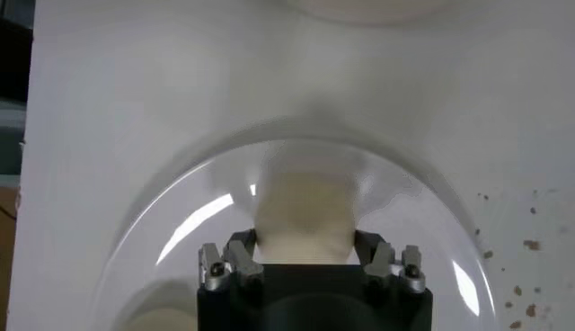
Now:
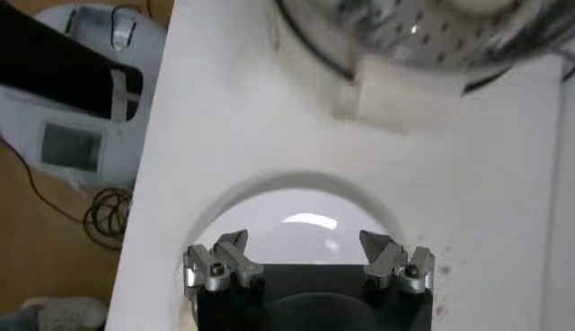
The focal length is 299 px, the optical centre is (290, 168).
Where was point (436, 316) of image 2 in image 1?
[525, 318]
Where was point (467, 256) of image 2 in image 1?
[564, 219]
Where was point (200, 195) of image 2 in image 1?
[129, 174]
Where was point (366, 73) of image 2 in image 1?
out of view
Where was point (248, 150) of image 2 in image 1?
[195, 95]
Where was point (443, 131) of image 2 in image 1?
[501, 27]
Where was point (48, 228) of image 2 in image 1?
hidden
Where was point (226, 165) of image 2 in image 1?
[164, 123]
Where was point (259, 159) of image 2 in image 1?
[213, 106]
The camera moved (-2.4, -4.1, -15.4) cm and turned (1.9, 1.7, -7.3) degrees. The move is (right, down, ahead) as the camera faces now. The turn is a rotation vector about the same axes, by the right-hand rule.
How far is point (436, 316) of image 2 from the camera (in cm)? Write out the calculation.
Match in image 1: (525, 318)
Lens distortion: small
Without the rotation = (525, 318) rotated by (-1.9, -1.7, 7.3) degrees = (494, 355)
Shift in x = 494 − 436 = 58 px
Pixels from centre = 494 − 290 = 204 px
Depth = (focal length × move right − pixels from centre × move ahead) / shift = (299 × (-2.4) − 204 × (-15.4)) / 58 = (-717.6 − (-3141.6)) / 58 = 2424 / 58 = 41.8 cm
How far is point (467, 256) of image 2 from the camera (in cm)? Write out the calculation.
Match in image 1: (564, 219)
Lens distortion: small
Without the rotation = (564, 219) rotated by (-1.9, -1.7, 7.3) degrees = (541, 261)
Shift in x = 541 − 467 = 74 px
Pixels from centre = 541 − 290 = 251 px
Depth = (focal length × move right − pixels from centre × move ahead) / shift = (299 × (-2.4) − 251 × (-15.4)) / 74 = (-717.6 − (-3865.4)) / 74 = 3147.8 / 74 = 42.5 cm
